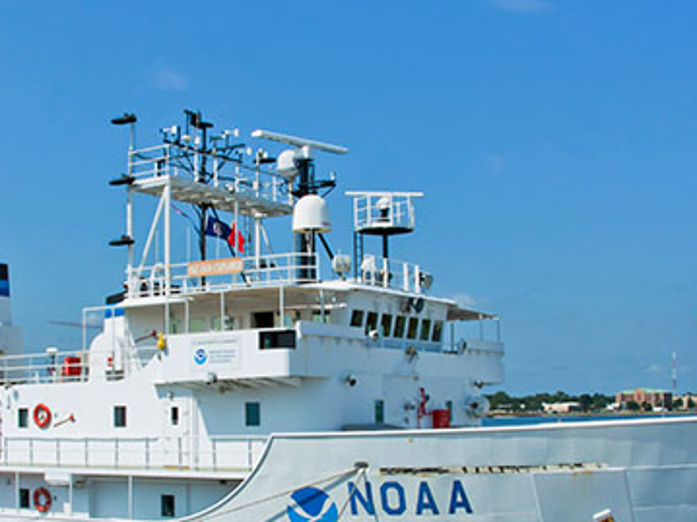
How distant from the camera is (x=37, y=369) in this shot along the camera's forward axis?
22206mm

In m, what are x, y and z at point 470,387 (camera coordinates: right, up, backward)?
(2.77, -2.92, -22.93)

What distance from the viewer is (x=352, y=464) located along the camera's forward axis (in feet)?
52.5

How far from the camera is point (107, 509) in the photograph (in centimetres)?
1970

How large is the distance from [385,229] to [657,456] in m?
8.78

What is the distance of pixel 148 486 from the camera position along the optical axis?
19158 millimetres

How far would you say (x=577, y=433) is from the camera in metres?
15.3

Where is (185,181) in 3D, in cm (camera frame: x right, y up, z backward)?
(-380, 184, -2285)

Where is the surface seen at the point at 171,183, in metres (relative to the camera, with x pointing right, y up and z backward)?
(-4.08, 1.78, -22.62)

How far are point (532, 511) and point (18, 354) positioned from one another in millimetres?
14659

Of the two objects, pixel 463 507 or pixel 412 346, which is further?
pixel 412 346

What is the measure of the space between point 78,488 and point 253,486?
17.3ft

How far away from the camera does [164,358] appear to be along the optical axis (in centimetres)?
1939

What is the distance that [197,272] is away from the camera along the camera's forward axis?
1992 centimetres

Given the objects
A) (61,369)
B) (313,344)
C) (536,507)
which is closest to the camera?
(536,507)

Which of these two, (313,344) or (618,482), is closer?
(618,482)

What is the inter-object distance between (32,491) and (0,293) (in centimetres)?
613

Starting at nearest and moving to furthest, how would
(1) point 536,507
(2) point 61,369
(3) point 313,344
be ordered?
(1) point 536,507, (3) point 313,344, (2) point 61,369

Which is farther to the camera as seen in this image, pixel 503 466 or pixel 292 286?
pixel 292 286

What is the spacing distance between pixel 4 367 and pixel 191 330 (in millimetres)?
5953

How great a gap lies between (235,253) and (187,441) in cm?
572

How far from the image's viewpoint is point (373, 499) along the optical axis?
52.0 ft

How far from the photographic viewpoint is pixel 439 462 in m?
15.7
